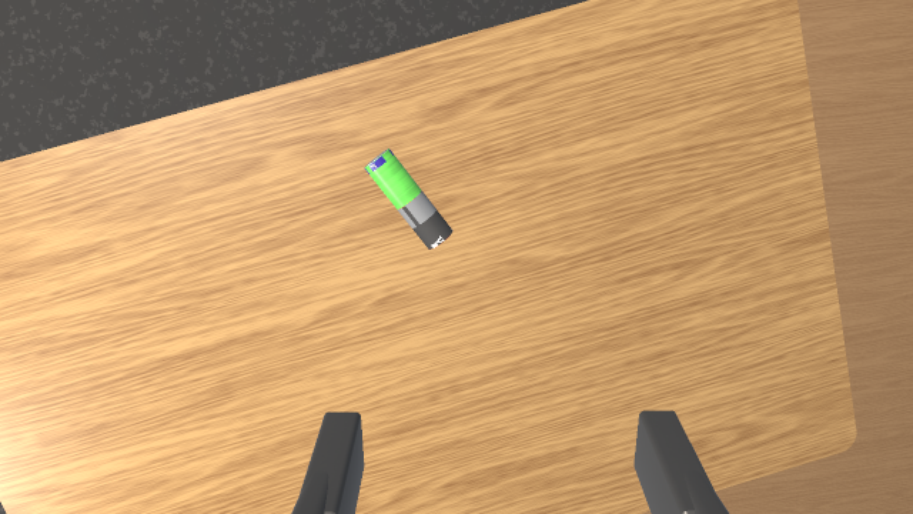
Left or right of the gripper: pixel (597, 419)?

right

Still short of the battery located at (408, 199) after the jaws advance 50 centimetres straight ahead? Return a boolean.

false

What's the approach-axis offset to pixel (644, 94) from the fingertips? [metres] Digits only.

0.33

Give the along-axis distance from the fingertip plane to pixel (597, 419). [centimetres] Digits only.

29

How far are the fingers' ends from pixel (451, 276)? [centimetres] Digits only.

31

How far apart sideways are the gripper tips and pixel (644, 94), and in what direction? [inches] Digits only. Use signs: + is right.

5

